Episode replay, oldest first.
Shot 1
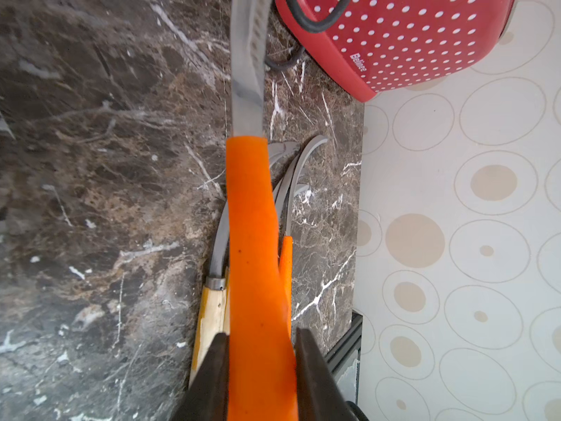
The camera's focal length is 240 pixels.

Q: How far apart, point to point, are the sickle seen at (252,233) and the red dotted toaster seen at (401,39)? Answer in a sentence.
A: The Euclidean distance from the sickle seen at (252,233) to the red dotted toaster seen at (401,39) measures 12.0 inches.
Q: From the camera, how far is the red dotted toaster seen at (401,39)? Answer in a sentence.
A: The range from the camera to the red dotted toaster seen at (401,39) is 10.8 inches.
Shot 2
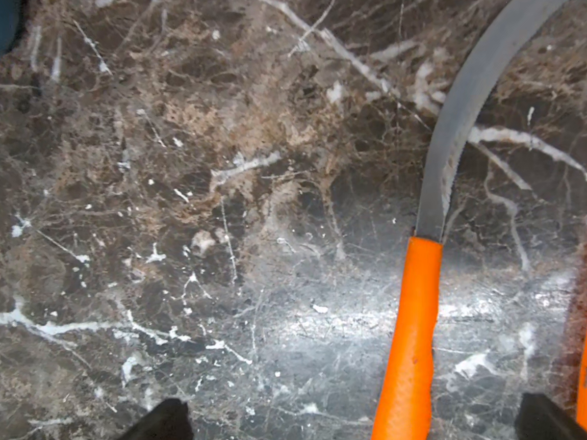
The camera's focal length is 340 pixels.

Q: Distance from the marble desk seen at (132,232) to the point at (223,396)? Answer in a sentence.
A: The distance from the point at (223,396) to the marble desk seen at (132,232) is 4.3 inches.
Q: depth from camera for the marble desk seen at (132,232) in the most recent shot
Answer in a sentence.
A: The camera sees the marble desk seen at (132,232) in the most recent shot at a depth of 9.0 inches.
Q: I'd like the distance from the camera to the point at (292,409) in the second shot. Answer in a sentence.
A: The camera sees the point at (292,409) in the second shot at a depth of 8.2 inches.
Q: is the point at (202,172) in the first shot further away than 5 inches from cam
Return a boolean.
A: True
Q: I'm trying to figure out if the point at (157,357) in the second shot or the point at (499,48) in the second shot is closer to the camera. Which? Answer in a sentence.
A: Comparing the point at (157,357) in the second shot with the point at (499,48) in the second shot, the nearer to the camera is the point at (499,48) in the second shot.
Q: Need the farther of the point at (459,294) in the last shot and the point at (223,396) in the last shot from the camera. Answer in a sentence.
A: For the point at (459,294) in the last shot versus the point at (223,396) in the last shot, the deeper object is the point at (223,396) in the last shot.
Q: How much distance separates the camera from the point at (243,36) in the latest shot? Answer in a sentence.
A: The camera's distance to the point at (243,36) in the latest shot comes out to 6.9 inches.
